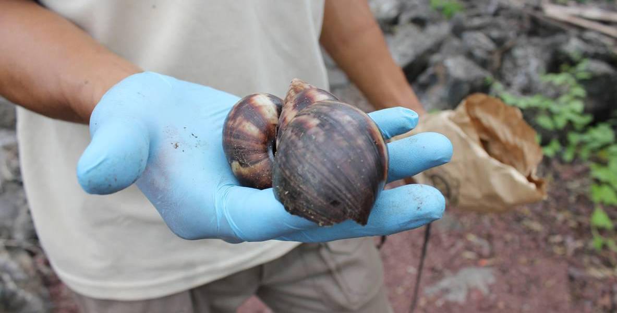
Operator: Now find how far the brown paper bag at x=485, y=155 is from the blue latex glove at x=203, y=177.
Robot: 9.1 inches
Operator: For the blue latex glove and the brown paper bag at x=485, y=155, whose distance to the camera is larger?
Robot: the brown paper bag
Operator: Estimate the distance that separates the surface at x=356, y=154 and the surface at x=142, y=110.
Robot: 4.3 inches
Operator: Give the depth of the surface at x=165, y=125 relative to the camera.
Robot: 13.3 inches
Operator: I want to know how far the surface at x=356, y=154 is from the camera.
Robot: 11.9 inches
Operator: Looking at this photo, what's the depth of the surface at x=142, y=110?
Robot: 13.0 inches
